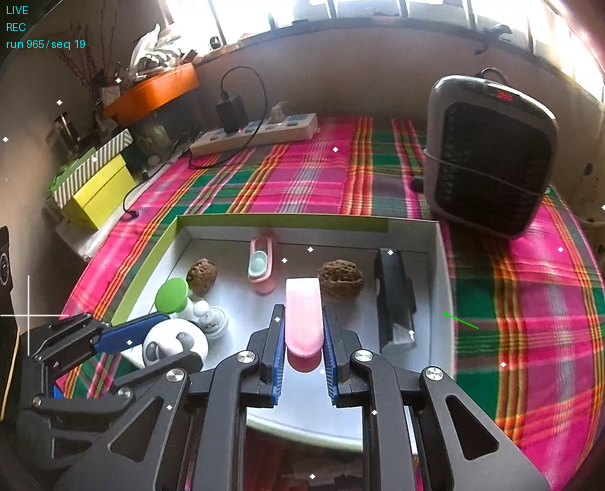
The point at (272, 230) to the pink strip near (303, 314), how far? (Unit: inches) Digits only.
4.1

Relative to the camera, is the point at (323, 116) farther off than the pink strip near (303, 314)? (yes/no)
yes

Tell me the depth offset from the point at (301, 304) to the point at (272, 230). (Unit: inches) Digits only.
3.4

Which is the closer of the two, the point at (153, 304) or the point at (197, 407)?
point at (197, 407)

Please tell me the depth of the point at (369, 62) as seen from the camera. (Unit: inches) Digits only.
12.5

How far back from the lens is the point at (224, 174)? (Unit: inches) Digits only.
12.9

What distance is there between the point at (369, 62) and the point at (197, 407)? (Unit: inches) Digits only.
20.5

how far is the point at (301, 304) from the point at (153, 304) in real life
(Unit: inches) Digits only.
6.4

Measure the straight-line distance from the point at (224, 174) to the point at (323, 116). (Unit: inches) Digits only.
9.9

